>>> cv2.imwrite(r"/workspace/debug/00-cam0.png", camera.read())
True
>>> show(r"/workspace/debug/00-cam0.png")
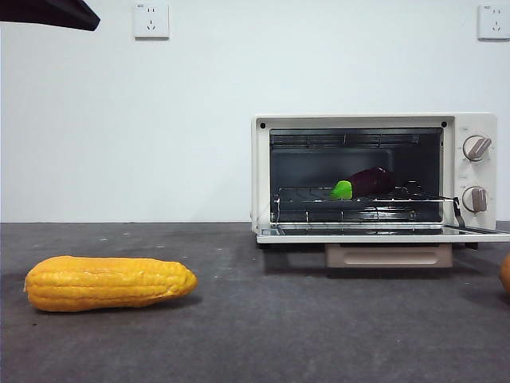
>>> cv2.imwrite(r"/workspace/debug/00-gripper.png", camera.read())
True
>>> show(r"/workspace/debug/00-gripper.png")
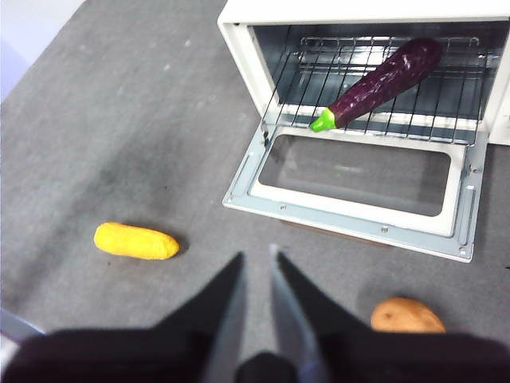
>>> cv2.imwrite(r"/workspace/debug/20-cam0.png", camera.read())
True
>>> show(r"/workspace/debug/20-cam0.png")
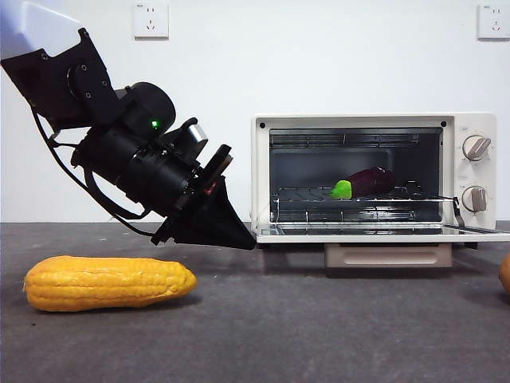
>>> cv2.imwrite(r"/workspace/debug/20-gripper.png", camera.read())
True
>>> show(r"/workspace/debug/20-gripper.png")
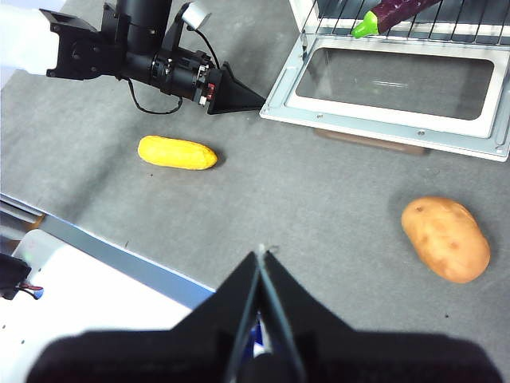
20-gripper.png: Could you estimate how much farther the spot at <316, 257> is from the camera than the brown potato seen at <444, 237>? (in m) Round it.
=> By about 0.09 m.
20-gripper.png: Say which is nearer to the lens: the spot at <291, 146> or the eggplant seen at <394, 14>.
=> I'd say the eggplant seen at <394, 14>.
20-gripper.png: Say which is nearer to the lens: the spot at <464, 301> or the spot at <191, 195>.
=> The closer one is the spot at <464, 301>.
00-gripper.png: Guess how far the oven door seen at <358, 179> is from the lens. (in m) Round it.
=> 0.48 m, roughly.
